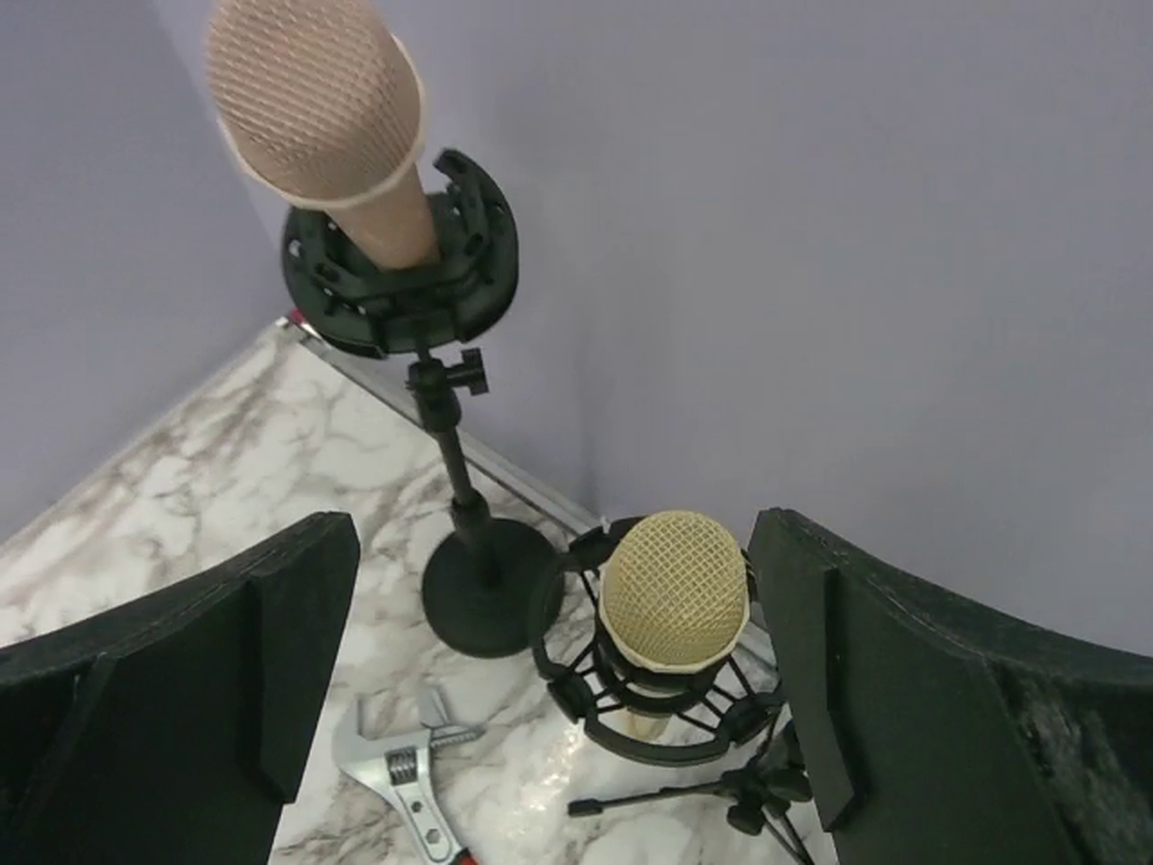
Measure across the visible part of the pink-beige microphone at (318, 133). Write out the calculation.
True size ≈ 4.4 cm
Opposite edges: (230, 142), (422, 123)
Apparent size = √((422 − 230)² + (142 − 123)²) = 193 px
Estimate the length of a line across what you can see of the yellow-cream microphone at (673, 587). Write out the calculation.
True size ≈ 5.0 cm
Opposite edges: (673, 512), (673, 673)
Apparent size = 673 − 512 = 161 px
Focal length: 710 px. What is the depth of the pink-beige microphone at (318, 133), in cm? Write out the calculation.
Distance from the camera = focal length × true size ÷ apparent size = 710 × 4.4 ÷ 193 = 16.2 cm
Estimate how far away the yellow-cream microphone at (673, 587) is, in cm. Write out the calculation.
Distance from the camera = focal length × true size ÷ apparent size = 710 × 5.0 ÷ 161 = 22.0 cm
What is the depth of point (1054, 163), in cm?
21.4
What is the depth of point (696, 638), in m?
0.213
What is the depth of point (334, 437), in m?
0.623
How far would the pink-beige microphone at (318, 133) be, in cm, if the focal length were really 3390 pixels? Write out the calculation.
Distance from the camera = focal length × true size ÷ apparent size = 3390 × 4.4 ÷ 193 = 77.3 cm
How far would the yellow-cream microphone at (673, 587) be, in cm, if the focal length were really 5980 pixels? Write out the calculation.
Distance from the camera = focal length × true size ÷ apparent size = 5980 × 5.0 ÷ 161 = 185.7 cm
